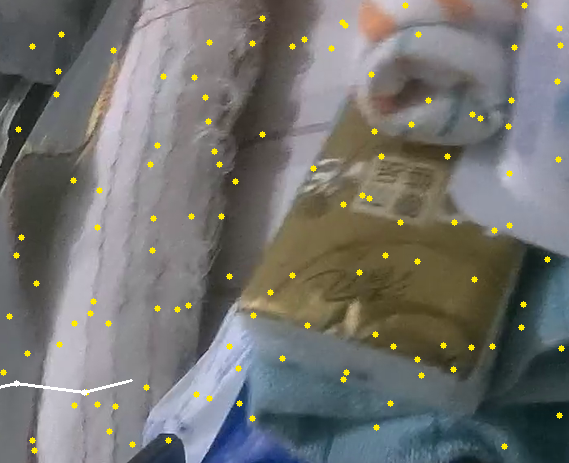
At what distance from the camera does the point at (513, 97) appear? 4.8 inches
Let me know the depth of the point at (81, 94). 15.3 inches
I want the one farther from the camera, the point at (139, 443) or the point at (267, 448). the point at (139, 443)
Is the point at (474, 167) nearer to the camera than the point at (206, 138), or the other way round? the point at (474, 167)
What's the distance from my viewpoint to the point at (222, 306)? 10.1 inches
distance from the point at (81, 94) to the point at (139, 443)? 10.0 inches
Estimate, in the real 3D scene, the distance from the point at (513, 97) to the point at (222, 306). 6.5 inches
